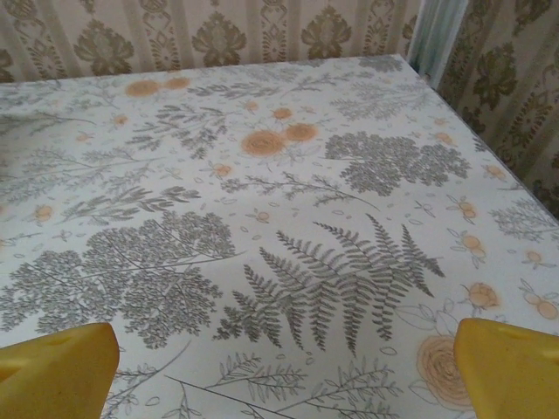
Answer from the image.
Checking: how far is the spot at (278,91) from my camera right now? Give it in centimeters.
39.8 centimeters
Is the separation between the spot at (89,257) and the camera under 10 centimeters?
no
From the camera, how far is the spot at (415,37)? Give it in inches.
18.2 inches
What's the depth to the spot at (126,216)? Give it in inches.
10.5 inches
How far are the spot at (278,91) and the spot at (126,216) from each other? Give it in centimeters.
22.7 centimeters
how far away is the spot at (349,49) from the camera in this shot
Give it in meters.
0.470 meters
